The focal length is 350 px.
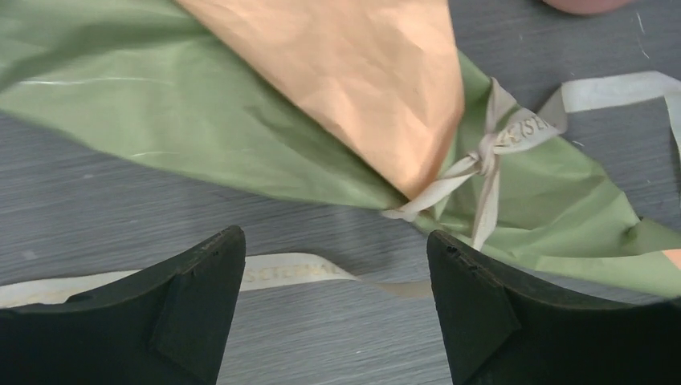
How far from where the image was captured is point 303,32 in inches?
6.86

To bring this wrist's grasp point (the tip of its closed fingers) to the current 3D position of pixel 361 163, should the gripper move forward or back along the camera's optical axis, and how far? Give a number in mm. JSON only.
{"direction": "forward", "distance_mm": 65}

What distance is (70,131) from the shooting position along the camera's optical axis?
0.20 meters

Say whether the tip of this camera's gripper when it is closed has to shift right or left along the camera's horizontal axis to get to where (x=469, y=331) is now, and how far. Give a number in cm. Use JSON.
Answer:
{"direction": "right", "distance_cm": 4.0}

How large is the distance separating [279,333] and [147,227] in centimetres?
12.6

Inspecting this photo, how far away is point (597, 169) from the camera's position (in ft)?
0.77

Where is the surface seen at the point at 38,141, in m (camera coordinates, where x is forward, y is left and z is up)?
(0.243, 0.214, 0.038)

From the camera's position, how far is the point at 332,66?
180 millimetres

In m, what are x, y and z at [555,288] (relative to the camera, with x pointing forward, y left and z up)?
(0.083, -0.052, -0.022)

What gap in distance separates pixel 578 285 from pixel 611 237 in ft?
0.20

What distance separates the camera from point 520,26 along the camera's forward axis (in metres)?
0.28

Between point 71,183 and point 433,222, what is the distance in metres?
0.26

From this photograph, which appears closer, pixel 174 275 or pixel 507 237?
pixel 174 275

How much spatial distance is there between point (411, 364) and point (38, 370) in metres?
0.27

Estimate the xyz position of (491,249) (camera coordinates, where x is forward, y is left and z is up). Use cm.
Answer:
(23.0, -10.0, -3.6)

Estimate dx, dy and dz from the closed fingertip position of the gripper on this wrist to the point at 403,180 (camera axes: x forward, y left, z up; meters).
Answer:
(0.052, -0.039, 0.026)

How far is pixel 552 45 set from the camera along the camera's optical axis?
279 mm

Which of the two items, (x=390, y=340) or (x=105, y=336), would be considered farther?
(x=390, y=340)

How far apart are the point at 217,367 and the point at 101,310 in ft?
0.22

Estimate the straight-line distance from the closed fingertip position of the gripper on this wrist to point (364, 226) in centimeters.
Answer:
12.0

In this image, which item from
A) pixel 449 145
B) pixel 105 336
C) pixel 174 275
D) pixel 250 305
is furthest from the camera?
pixel 250 305

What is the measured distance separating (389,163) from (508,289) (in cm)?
12.6

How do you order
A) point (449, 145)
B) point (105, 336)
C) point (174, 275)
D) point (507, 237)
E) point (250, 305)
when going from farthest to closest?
1. point (250, 305)
2. point (507, 237)
3. point (449, 145)
4. point (174, 275)
5. point (105, 336)

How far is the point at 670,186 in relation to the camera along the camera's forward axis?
29.2cm

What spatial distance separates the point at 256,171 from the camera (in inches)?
8.24

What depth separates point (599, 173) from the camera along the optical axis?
23.5 centimetres

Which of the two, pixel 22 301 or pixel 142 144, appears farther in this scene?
pixel 22 301
